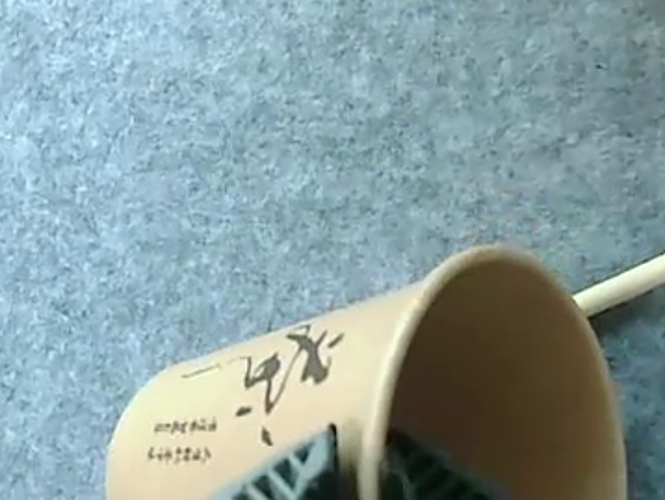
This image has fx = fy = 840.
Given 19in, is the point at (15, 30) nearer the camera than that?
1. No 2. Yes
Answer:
2. Yes
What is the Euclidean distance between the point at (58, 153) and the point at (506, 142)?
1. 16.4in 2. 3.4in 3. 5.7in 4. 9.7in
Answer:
3. 5.7in
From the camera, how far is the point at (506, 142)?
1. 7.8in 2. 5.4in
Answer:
1. 7.8in
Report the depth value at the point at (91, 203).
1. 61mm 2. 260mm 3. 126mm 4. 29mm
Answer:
2. 260mm
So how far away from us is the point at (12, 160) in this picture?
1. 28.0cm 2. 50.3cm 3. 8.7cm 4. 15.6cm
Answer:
1. 28.0cm
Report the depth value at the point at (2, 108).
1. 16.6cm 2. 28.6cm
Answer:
2. 28.6cm
